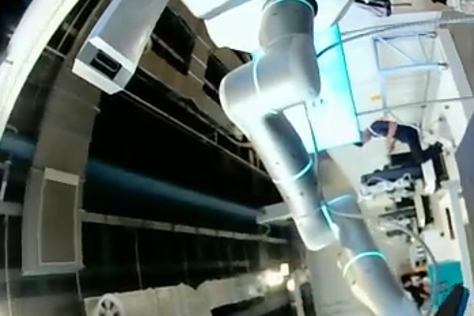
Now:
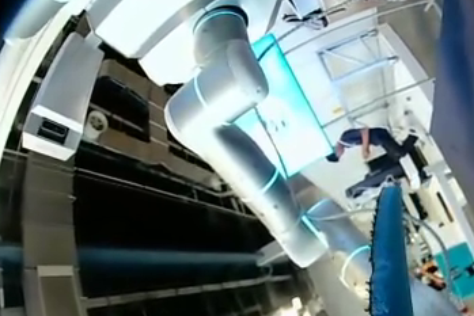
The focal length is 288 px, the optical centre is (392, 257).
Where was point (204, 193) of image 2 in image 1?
[225, 138]
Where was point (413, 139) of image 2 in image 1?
[439, 146]
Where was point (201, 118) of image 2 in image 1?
[253, 102]
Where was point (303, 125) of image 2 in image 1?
[340, 107]
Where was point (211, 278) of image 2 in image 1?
[209, 223]
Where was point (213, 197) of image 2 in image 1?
[232, 144]
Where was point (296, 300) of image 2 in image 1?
[285, 266]
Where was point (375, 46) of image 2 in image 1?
[429, 48]
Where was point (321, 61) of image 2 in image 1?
[373, 48]
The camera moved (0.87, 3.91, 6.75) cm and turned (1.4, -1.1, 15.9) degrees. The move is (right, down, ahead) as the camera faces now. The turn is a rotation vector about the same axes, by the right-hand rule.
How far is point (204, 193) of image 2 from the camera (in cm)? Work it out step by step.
Same point in image 1: (225, 138)
Lens distortion: too large to triangulate
Estimated depth ≈ 513.5 cm
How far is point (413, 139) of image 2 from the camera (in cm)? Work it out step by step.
Same point in image 1: (439, 146)
Lens distortion: too large to triangulate
Estimated depth ≈ 362.5 cm
